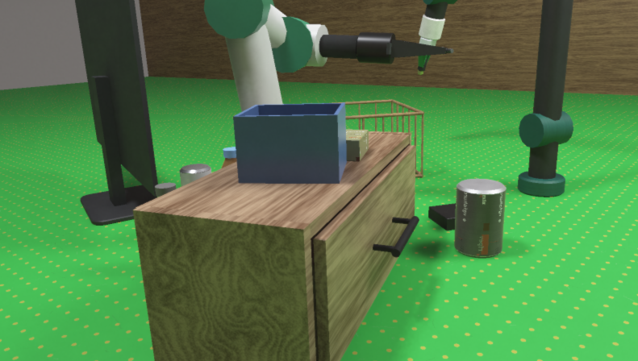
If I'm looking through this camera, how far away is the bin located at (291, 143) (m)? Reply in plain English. Estimated at 0.564 m.
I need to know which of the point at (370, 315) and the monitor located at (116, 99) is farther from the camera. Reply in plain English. The monitor located at (116, 99) is farther.
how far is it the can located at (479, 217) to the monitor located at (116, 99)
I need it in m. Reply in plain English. I'd say 0.707 m.
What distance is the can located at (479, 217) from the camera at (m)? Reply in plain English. 0.761 m or so.
